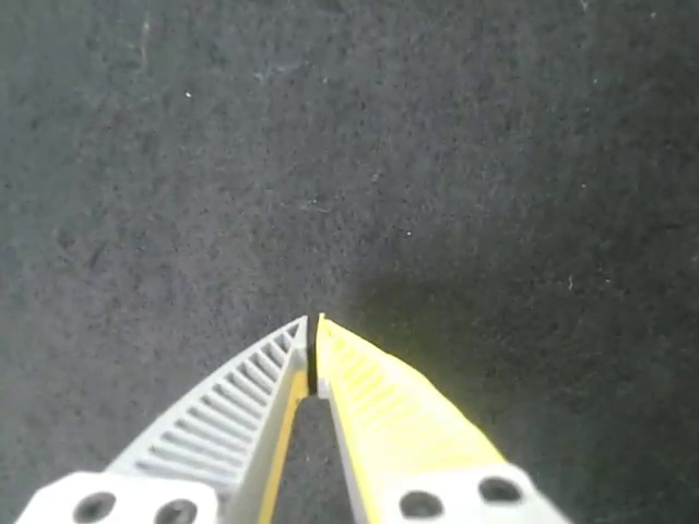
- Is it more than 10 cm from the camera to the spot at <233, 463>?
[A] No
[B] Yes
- A
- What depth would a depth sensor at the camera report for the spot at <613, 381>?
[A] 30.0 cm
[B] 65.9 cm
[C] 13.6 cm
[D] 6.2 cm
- C
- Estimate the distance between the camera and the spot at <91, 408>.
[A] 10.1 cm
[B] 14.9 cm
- B
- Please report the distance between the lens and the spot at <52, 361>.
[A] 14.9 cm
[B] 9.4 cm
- A
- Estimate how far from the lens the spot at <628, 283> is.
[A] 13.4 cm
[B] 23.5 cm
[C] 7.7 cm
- A
